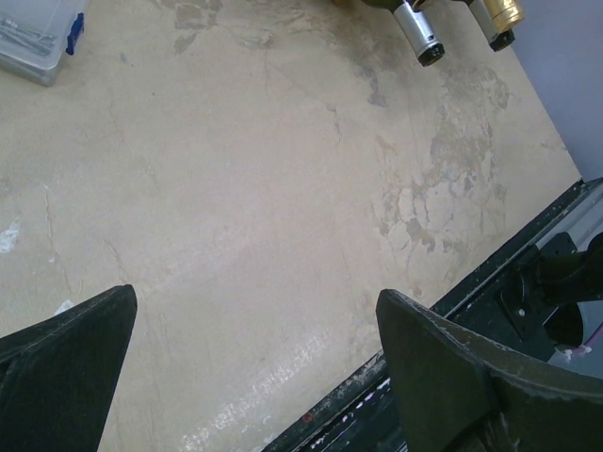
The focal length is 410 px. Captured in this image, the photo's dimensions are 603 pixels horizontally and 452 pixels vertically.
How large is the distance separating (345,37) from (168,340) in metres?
0.42

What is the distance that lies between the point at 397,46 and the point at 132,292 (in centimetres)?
53.6

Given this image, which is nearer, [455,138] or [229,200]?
[229,200]

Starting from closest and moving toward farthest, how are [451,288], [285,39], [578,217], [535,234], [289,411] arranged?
1. [289,411]
2. [285,39]
3. [451,288]
4. [535,234]
5. [578,217]

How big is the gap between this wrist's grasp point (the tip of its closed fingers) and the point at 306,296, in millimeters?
259

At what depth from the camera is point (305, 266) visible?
40.9 cm

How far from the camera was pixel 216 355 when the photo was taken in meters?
0.34

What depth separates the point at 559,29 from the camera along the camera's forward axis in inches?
27.59

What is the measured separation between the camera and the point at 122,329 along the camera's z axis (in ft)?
0.43

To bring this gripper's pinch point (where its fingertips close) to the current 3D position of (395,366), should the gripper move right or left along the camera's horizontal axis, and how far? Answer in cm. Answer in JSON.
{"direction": "right", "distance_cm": 4.6}

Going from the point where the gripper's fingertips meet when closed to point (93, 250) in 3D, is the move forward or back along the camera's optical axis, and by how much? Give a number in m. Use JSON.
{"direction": "forward", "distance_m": 0.169}

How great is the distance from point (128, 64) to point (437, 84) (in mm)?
417

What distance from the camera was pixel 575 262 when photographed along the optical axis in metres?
0.52

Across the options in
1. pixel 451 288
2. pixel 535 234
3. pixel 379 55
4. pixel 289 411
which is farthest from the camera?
pixel 535 234

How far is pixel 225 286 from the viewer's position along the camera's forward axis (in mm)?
363

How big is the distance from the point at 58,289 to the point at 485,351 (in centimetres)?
30.8

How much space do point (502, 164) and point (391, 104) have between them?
0.683 feet

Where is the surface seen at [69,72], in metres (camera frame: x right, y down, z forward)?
(-0.203, -0.134, 0.341)

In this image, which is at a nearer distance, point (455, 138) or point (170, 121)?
point (170, 121)

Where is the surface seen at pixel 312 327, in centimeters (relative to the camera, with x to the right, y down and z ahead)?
(1.0, 9.9, 39.7)

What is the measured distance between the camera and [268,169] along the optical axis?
415 mm

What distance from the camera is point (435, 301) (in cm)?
48.4

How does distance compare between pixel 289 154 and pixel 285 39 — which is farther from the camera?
pixel 285 39

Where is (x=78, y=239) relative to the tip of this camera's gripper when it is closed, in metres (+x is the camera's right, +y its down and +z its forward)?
(-0.162, -0.014, 0.166)

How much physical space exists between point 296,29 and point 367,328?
35.2 cm

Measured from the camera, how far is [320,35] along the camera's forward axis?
0.50 m

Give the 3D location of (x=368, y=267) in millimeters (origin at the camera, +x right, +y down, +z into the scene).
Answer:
(72, 46, 447)
